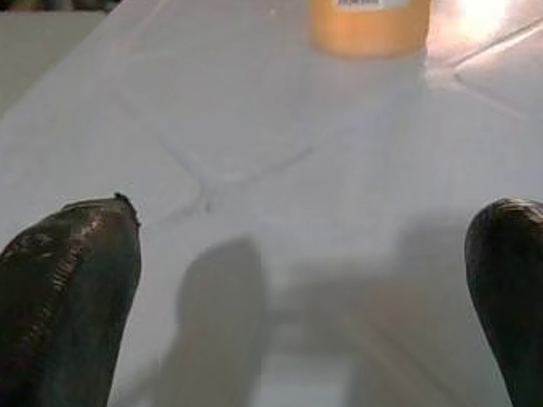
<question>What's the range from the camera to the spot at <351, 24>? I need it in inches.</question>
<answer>about 11 inches</answer>
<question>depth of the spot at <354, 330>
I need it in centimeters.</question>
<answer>about 15 centimeters</answer>
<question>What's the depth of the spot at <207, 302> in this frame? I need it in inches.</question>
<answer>about 6 inches</answer>
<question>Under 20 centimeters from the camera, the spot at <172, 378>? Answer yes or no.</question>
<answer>yes</answer>
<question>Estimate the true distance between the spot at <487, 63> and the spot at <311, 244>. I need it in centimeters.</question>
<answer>about 14 centimeters</answer>
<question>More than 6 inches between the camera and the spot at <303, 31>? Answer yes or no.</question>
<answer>yes</answer>
